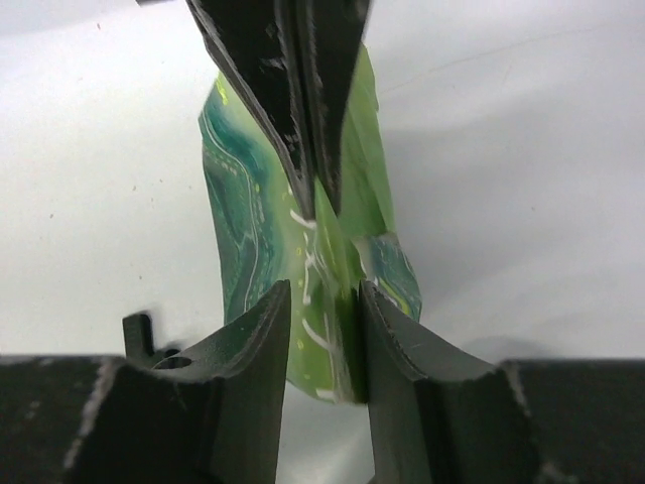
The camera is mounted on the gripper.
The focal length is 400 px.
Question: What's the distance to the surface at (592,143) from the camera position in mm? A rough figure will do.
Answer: It's about 357 mm away.

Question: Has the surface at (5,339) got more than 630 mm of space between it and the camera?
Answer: No

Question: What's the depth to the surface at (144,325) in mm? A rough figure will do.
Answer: Approximately 320 mm.

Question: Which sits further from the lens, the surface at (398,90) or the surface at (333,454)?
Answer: The more distant is the surface at (398,90).

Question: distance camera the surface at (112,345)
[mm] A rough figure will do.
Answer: About 324 mm.

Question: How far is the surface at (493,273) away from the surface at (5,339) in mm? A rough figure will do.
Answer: I get 412 mm.

